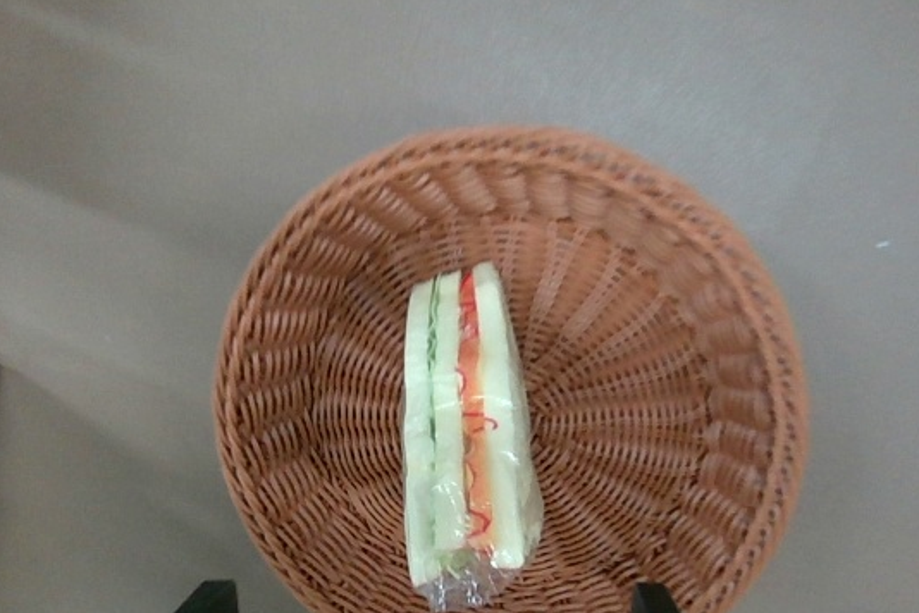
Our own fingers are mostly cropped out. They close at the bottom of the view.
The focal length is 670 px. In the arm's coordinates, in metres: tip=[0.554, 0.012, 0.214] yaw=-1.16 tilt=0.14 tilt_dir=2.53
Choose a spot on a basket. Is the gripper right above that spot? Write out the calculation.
Basket: pixel (692, 474)
Going straight down, the gripper lands at: (495, 430)
Gap right in the picture ≈ 0.098 m
Gap up in the picture ≈ -0.049 m
Picture right, in the arm's axes = (cos(yaw), sin(yaw)) = (cos(-1.16), sin(-1.16)) = (0.399, -0.917)
Picture up, in the arm's axes = (-sin(yaw), cos(yaw)) = (0.917, 0.399)
Move = gap right × picture right + gap up × picture up = 0.098 × (0.399, -0.917) + (-0.049) × (0.917, 0.399) = (-0.006, -0.109) m
New position = tip + move = (0.554, 0.012) + (-0.006, -0.109) = (0.548, -0.097) m
Length of the move = √((-0.006)² + (-0.109)²) = 0.109 m
Lined up (within 0.02 m)? 0.109 ≥ 0.02, so no
